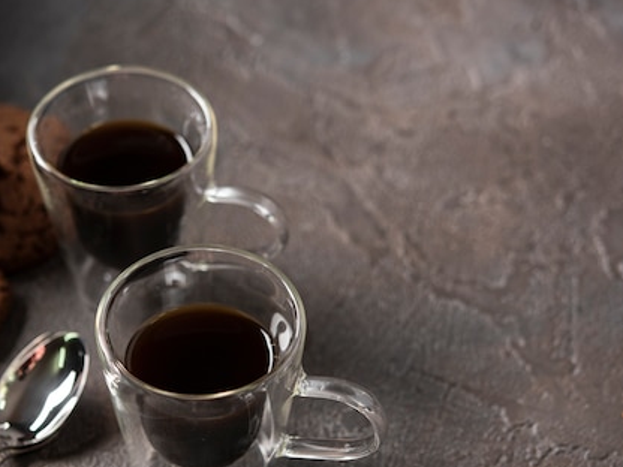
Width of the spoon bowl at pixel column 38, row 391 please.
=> Best guess: 0.025 m.
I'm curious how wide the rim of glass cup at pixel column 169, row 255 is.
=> I'd estimate 0.061 m.
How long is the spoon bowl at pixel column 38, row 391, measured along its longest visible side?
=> Roughly 0.043 m.
